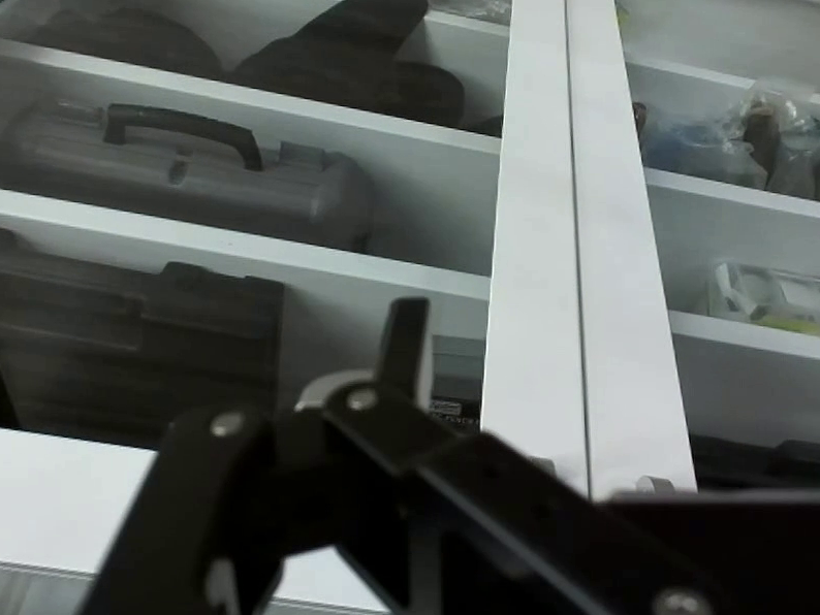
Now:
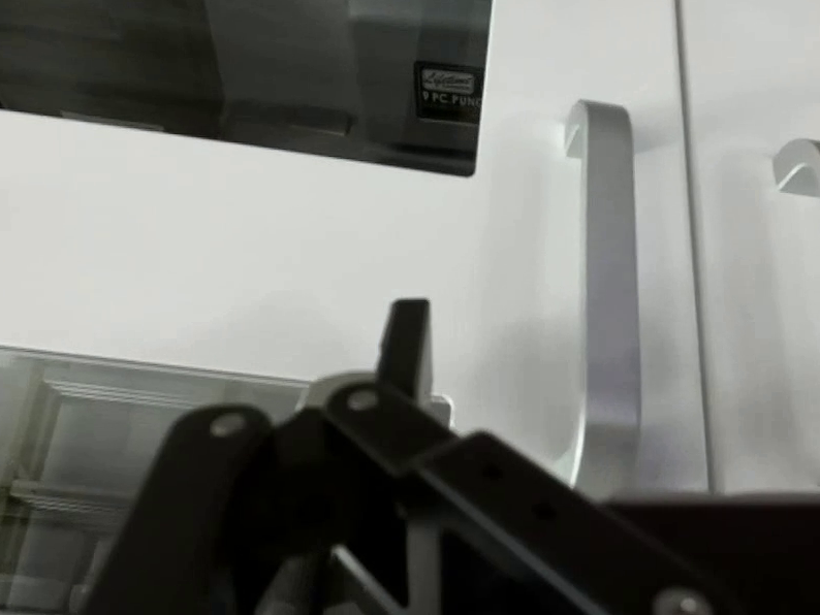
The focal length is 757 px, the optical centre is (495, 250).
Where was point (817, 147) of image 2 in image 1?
[652, 479]
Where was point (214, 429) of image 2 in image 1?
on the gripper
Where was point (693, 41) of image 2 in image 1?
[592, 412]
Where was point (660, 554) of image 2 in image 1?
on the gripper
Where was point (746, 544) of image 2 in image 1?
on the gripper
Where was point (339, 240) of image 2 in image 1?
hidden
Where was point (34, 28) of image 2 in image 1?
[173, 376]
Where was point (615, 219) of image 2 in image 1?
hidden
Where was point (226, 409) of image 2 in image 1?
on the gripper
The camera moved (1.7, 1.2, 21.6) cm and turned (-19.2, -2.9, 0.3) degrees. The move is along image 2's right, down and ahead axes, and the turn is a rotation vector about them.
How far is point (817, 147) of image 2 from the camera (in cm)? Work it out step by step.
Match in image 1: (652, 479)
Lens distortion: small
Without the rotation = (652, 479) rotated by (19.2, 2.9, -0.3) degrees = (686, 219)
Parallax in x = 686 − 817 = -131 px
Pixels from centre = 686 − 495 = 191 px
Depth = (focal length × move right − pixels from centre × move ahead) / parallax = (757 × 1.7 − 191 × 21.6) / (-131) = (1286.9 − 4125.6) / (-131) = -2838.7 / (-131) = 21.7 cm
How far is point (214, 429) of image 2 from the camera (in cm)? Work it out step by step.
Match in image 1: it moves with the camera, so can't triangulate
Depth ≈ 10.4 cm
